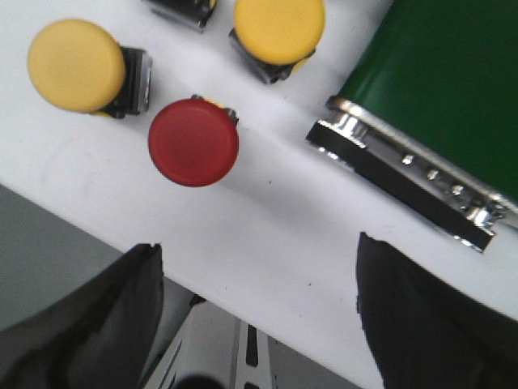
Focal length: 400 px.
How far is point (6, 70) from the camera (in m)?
0.232
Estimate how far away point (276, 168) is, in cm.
24.7
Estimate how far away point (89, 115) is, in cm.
23.8
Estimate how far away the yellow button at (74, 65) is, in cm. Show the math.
Physical size ≈ 3.8 cm
Opposite edges: (28, 65), (124, 65)
Size in the image = 124 - 28 = 96 px
Depth = focal length * physical size / size in the image = 400 * 3.8 / 96 = 15.8 cm
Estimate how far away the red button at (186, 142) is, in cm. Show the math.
Physical size ≈ 3.8 cm
Opposite edges: (148, 142), (238, 142)
Size in the image = 238 - 148 = 90 px
Depth = focal length * physical size / size in the image = 400 * 3.8 / 90 = 16.9 cm
